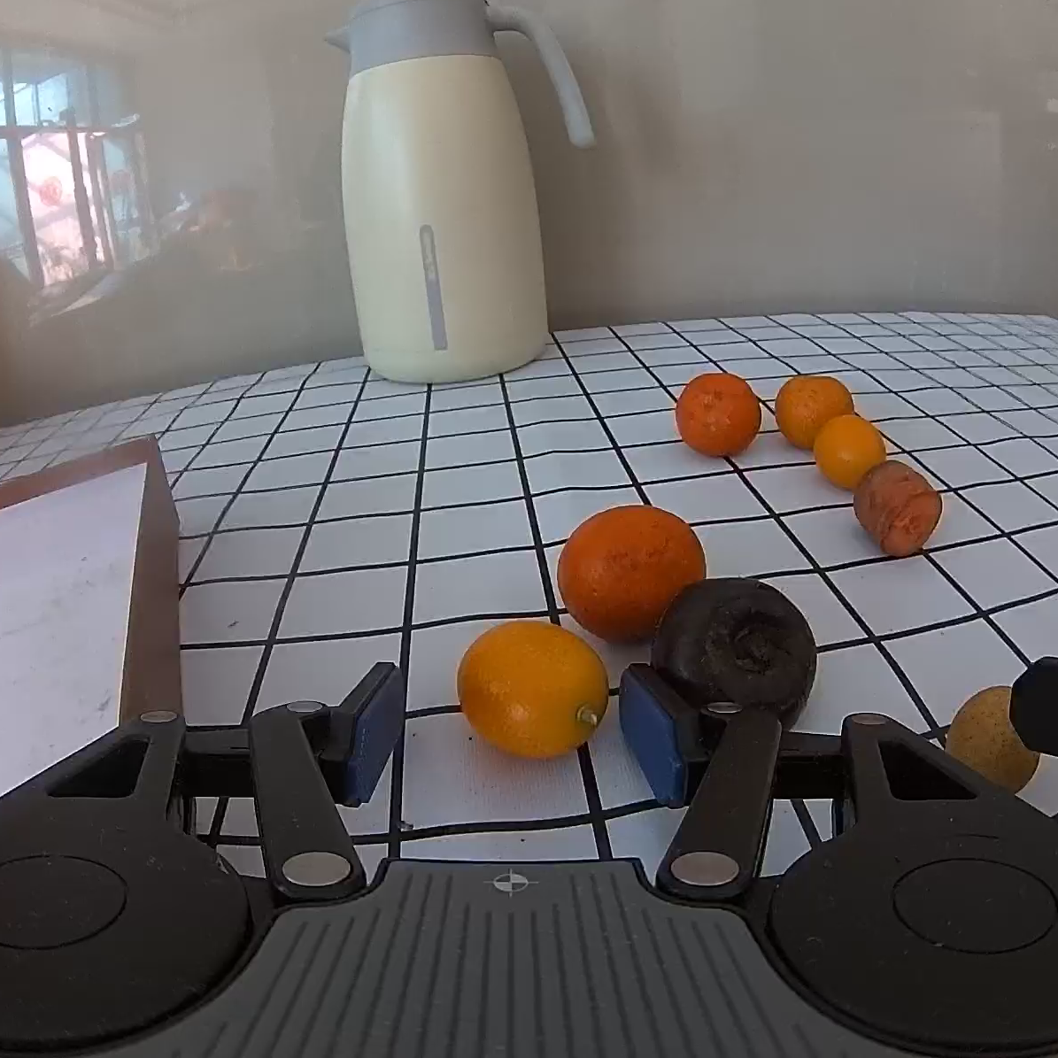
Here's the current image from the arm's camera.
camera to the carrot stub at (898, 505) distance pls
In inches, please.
Approximately 7.9 in.

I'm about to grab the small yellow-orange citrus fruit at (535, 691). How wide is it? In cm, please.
Around 3.4 cm across.

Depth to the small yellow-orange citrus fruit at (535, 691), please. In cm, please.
The camera is 13.4 cm from the small yellow-orange citrus fruit at (535, 691).

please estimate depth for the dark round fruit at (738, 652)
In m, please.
I'd say 0.147 m.

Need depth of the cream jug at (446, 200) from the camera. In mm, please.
The camera is 365 mm from the cream jug at (446, 200).

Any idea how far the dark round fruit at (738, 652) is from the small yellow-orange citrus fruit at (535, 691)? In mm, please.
Around 50 mm, point to point.

